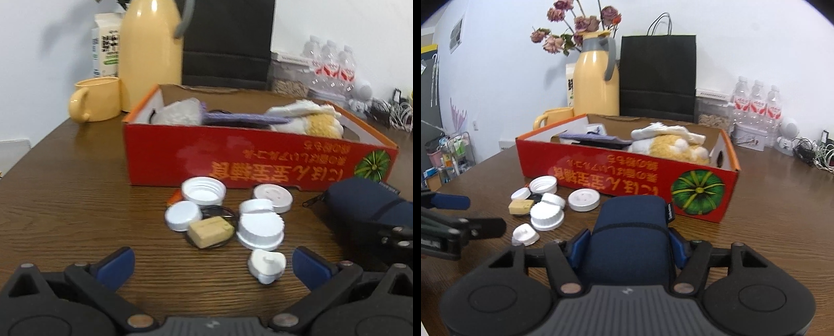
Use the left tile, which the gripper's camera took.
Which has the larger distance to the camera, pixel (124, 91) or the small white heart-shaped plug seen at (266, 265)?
pixel (124, 91)
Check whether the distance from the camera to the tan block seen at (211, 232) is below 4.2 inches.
no
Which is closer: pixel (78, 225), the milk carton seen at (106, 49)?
pixel (78, 225)
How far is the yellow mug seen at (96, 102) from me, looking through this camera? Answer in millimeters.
436
